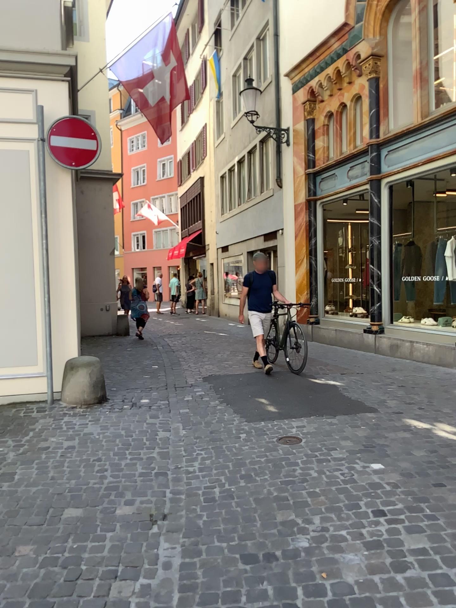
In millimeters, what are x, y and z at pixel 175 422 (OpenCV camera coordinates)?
(-484, 1096, 4570)

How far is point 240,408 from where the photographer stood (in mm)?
4945

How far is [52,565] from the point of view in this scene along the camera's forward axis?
94.1 inches

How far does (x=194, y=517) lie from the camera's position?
112 inches

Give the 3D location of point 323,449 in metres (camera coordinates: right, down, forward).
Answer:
(0.71, 1.10, 3.78)

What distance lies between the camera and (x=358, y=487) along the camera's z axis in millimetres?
3115

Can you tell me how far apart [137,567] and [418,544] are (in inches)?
53.7

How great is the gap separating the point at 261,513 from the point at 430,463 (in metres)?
1.34

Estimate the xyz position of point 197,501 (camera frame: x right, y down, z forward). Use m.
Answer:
(-0.19, 1.20, 3.04)

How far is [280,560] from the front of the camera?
2.39 m

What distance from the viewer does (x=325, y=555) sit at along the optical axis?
2408 millimetres

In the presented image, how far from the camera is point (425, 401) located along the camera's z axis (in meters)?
4.92

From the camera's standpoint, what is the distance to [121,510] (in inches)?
116

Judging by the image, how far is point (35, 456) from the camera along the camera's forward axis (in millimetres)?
3766
